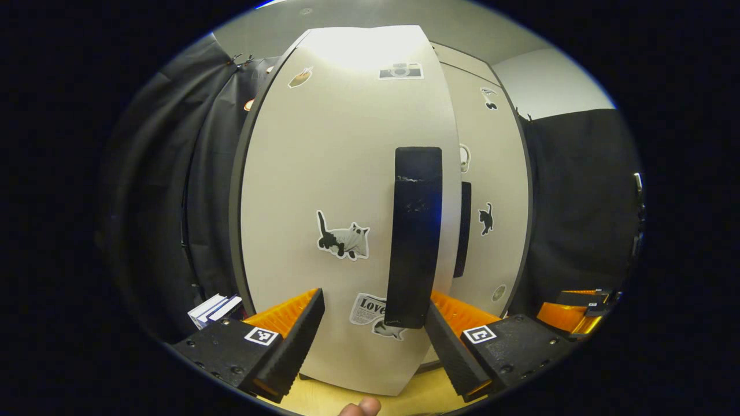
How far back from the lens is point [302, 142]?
0.152 m.
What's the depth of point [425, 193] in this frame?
0.108 m.
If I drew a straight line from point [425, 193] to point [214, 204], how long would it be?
0.646 m.
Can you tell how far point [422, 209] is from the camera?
0.109 m.
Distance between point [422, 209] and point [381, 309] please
0.103 m.
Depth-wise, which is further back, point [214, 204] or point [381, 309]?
Point [214, 204].
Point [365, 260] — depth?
0.140 m.
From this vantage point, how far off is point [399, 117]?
0.132 m.
